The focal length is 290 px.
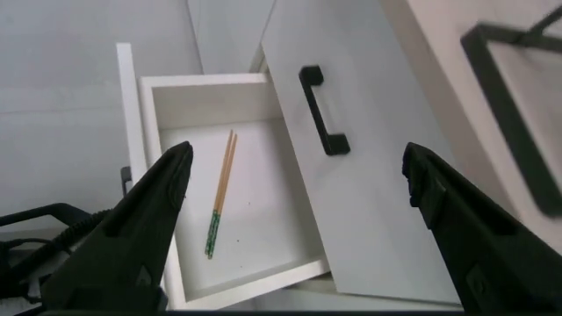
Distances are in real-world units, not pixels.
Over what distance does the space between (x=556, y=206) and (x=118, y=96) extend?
1.021 meters

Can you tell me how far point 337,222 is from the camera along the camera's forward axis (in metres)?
0.308

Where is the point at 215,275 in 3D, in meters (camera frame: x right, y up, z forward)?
(-0.103, -0.187, 0.459)

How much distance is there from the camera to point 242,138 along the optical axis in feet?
1.830

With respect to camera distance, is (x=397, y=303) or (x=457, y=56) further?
(x=397, y=303)

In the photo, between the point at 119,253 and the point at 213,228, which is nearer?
the point at 119,253

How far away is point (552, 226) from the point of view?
0.453ft

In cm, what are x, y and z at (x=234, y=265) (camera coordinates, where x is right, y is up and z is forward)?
(-7.5, -17.5, 47.0)

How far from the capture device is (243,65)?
520mm

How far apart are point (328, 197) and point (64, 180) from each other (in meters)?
0.788

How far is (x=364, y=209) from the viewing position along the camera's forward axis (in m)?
0.263

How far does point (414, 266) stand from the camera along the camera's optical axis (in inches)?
8.49

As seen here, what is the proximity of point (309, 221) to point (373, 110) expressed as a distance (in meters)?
0.338

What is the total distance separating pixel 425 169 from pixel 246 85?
0.384 metres

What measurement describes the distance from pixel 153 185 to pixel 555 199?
180mm

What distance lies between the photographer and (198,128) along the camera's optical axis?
54.1 centimetres

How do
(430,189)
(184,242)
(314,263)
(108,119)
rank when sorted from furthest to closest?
(108,119), (184,242), (314,263), (430,189)

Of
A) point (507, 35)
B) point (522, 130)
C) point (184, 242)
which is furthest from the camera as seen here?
point (184, 242)

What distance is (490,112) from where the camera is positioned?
156 mm

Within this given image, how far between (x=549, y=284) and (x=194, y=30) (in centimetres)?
113.3

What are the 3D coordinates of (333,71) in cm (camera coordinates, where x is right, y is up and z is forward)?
(5.3, 8.7, 27.9)

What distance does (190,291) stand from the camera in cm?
44.3
